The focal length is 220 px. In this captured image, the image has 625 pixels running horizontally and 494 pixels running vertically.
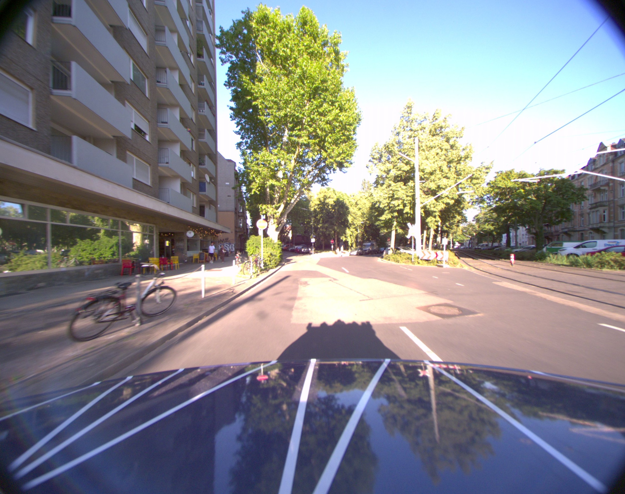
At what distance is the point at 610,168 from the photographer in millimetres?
38542

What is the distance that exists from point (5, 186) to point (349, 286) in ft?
38.5

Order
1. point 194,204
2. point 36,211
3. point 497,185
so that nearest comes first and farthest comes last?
1. point 36,211
2. point 194,204
3. point 497,185

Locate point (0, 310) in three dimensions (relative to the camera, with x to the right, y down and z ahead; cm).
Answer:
(-785, 153, 551)

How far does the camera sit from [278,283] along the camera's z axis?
10.2 m

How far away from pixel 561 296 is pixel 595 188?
198ft

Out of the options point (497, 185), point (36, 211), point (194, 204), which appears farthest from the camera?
point (497, 185)

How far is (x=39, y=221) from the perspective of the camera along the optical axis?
25.0 feet

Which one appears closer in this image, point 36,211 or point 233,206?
point 36,211

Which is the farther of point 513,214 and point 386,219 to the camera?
point 513,214

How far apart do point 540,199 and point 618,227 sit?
1909 cm

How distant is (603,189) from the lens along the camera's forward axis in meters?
39.9

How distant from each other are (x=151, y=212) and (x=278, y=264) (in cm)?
872

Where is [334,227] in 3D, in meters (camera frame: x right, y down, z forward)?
(3.94, -4.25, 41.88)

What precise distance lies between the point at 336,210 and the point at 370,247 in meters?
10.3

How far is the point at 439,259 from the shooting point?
51.6 ft

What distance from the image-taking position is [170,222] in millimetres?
16442

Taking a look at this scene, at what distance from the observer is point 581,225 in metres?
48.1

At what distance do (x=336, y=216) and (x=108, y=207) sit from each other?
3501 cm

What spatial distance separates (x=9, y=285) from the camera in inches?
264

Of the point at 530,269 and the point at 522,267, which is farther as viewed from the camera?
the point at 522,267

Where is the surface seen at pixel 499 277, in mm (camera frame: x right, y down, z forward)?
(9717, 1472, 11514)

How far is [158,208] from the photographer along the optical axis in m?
12.2
